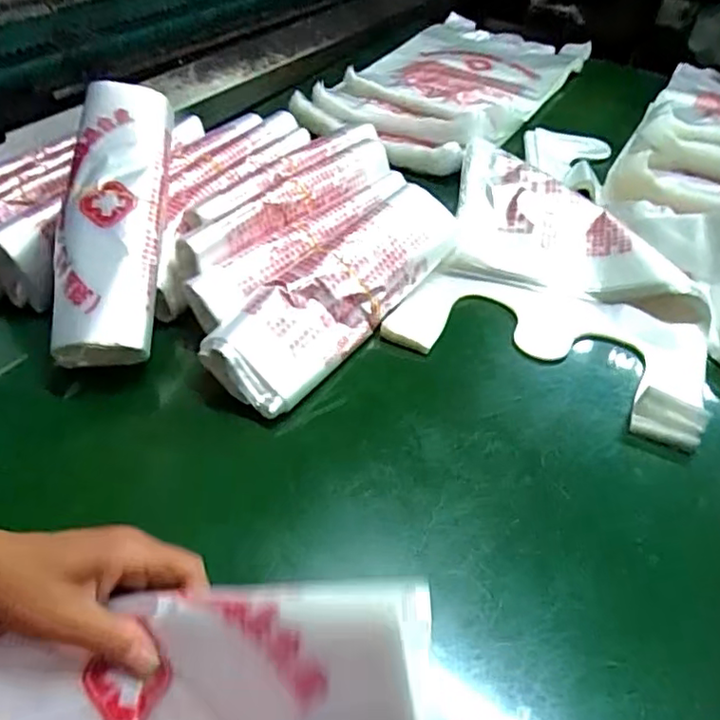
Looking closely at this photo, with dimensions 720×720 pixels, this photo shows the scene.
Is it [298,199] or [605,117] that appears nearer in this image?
[298,199]

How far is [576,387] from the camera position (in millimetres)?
570

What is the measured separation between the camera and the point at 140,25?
795mm

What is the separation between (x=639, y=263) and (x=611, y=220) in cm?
6.7

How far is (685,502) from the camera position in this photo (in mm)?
491

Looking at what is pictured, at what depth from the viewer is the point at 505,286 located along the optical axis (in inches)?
26.34

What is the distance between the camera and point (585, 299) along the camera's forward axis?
2.138 feet

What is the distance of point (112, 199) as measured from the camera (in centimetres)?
57.1

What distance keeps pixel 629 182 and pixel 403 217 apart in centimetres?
31.0

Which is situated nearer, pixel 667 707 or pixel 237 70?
pixel 667 707

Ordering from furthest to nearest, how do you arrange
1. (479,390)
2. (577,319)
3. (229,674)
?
(577,319)
(479,390)
(229,674)

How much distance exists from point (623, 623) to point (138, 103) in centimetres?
63.9

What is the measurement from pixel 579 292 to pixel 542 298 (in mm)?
39

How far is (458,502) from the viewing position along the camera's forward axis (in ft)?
1.567

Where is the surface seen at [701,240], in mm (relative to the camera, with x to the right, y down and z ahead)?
(364, -127, 657)

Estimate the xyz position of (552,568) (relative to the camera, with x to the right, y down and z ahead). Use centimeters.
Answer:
(13.8, 14.9, 44.2)

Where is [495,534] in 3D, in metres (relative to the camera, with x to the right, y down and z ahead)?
(0.101, 0.130, 0.461)

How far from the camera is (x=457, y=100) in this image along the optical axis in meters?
0.966

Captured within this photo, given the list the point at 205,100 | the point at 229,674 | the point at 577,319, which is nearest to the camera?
the point at 229,674

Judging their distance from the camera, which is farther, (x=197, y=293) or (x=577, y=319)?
(x=577, y=319)

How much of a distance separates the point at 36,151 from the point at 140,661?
0.573 m

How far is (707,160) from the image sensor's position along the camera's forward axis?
789mm

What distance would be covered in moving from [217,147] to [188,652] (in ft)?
1.868
